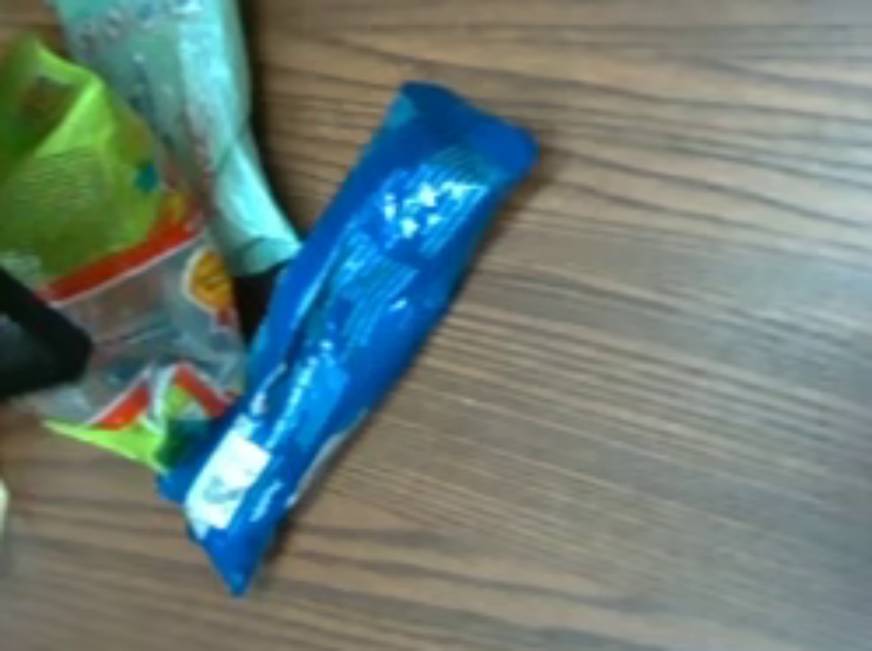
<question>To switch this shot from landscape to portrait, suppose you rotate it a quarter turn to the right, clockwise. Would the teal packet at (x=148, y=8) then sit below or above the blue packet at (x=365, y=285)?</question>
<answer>above</answer>
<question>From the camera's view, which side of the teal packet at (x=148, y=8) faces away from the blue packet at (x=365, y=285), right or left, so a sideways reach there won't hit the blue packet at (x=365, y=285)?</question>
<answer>left</answer>
